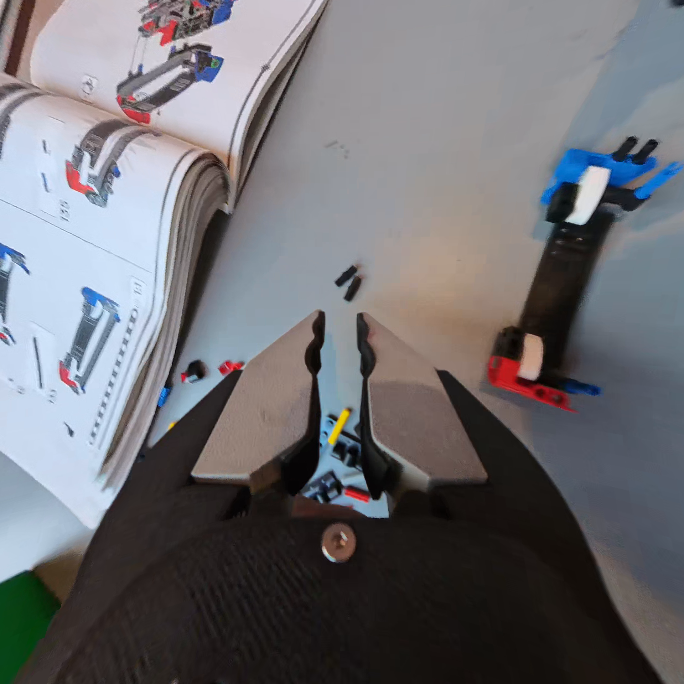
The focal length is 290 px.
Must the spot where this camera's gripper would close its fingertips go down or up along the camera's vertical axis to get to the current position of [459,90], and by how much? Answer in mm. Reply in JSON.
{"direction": "up", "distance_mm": 135}

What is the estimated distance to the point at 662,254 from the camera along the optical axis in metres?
0.148

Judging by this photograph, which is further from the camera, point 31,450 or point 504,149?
point 31,450

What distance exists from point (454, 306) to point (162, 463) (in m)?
0.157

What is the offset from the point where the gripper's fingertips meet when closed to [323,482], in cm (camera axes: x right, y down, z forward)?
(-1.1, 10.3, 2.8)

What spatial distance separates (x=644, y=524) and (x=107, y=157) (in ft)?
1.147

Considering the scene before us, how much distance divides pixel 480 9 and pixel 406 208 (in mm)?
121

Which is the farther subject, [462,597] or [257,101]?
[257,101]

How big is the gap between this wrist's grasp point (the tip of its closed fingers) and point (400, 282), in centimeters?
4.9

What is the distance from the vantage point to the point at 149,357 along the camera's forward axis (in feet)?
0.639

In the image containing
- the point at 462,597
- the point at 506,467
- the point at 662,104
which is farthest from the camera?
the point at 662,104

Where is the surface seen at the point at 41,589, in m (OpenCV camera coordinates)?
(-0.237, 0.195, 0.227)

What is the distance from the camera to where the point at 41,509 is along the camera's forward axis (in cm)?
23.5

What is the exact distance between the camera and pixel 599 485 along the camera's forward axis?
0.498ft

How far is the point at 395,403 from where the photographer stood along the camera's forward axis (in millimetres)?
82

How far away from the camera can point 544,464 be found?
15.8cm

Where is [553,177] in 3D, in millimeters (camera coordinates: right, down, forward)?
(117, -91, 159)

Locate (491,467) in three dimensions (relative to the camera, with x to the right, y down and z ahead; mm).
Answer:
(34, 29, 66)

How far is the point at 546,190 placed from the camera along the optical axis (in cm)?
15.4

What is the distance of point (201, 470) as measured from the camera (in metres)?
0.065

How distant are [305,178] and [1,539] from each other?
386 millimetres

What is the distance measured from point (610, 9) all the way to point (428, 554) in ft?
0.894

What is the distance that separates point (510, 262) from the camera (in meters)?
0.163

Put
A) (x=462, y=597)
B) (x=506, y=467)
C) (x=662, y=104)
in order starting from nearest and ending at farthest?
(x=462, y=597)
(x=506, y=467)
(x=662, y=104)

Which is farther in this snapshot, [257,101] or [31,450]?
[31,450]

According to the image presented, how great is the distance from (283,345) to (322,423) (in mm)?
93

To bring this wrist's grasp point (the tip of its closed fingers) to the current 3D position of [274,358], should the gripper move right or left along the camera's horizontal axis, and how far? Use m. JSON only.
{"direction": "left", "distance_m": 0.023}
